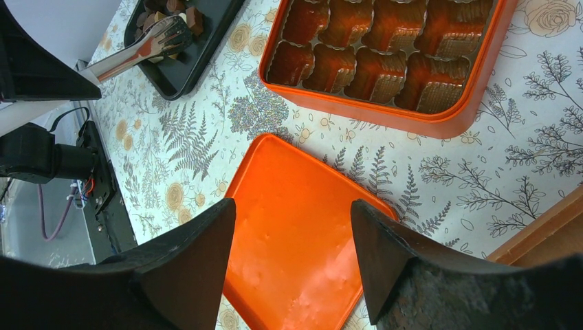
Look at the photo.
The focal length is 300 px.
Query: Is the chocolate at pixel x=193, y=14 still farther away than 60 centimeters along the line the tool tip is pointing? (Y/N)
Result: N
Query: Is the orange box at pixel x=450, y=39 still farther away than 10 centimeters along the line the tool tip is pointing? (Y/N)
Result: Y
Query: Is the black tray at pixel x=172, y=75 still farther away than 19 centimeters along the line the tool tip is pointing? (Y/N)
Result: Y
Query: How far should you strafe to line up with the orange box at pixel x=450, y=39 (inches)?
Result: 5.1 inches to the right
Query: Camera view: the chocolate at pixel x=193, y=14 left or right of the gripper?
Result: Left
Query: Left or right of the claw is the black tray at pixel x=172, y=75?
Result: Left
